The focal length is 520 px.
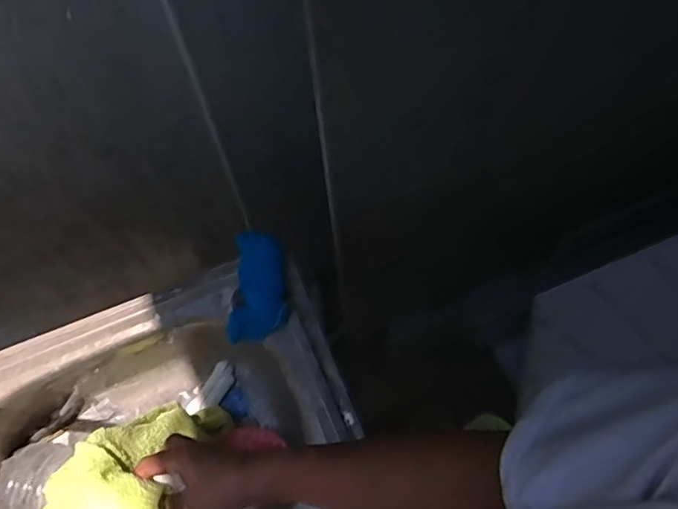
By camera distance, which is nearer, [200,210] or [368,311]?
[200,210]

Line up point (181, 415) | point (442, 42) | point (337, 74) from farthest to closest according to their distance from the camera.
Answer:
point (337, 74) > point (442, 42) > point (181, 415)

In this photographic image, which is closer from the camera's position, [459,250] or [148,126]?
[148,126]

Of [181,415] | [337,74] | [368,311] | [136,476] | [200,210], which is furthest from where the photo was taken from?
[368,311]

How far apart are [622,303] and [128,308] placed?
866mm

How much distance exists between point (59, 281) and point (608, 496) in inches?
41.27

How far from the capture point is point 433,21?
0.85 m

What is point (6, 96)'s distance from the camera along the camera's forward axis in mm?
626

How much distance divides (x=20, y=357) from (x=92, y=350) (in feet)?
0.27

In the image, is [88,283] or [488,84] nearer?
[488,84]

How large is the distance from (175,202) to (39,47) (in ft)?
1.22

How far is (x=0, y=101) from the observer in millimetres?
627

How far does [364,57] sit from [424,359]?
0.69 m

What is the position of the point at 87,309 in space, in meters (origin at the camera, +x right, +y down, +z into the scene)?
(-0.575, 0.125, 1.189)

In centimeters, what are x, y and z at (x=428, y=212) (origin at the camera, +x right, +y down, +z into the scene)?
(19.5, -9.1, 113.2)

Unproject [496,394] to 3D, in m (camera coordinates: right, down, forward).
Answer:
(0.369, 0.328, 1.220)

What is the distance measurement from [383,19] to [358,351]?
2.448 ft

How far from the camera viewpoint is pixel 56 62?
0.62m

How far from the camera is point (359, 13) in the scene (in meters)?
0.97

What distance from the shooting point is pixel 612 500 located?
245mm

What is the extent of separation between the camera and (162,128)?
0.78m

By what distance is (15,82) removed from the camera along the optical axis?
618 mm

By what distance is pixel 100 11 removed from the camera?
0.59 metres
